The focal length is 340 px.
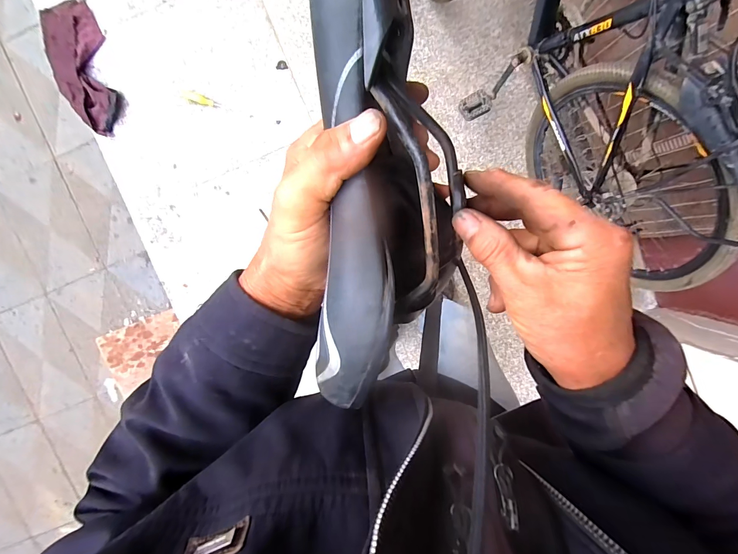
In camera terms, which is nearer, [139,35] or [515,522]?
[515,522]

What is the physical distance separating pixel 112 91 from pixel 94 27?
19.7 cm

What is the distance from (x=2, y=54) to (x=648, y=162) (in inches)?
82.06

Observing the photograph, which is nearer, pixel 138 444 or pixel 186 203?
pixel 138 444

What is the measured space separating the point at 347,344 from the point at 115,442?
0.638 ft

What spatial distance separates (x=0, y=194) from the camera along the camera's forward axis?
1.223 meters

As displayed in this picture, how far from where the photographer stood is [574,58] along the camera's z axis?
833 mm

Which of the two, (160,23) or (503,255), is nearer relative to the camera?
(503,255)

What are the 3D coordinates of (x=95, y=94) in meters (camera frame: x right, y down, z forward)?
(-0.883, -0.593, 1.105)

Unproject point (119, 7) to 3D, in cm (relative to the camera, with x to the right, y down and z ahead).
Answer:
(-80.0, -86.8, 108.5)

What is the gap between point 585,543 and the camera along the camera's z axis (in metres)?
0.146

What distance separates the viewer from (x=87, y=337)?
140.8 cm

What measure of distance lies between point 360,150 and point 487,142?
3.879ft

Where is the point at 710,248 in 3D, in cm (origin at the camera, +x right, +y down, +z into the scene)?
(74.9, -6.4, 71.7)

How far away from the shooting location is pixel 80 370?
1436mm

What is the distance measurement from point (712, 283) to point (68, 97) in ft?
6.788

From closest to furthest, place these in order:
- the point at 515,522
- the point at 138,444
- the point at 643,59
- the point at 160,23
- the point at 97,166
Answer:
the point at 515,522 → the point at 138,444 → the point at 643,59 → the point at 160,23 → the point at 97,166

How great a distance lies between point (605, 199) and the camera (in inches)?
32.86

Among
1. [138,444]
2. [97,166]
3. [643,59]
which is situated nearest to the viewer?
[138,444]

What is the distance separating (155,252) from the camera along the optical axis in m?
1.218

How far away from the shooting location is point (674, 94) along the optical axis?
0.608 m

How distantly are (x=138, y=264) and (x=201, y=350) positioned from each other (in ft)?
4.601

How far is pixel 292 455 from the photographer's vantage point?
0.594ft
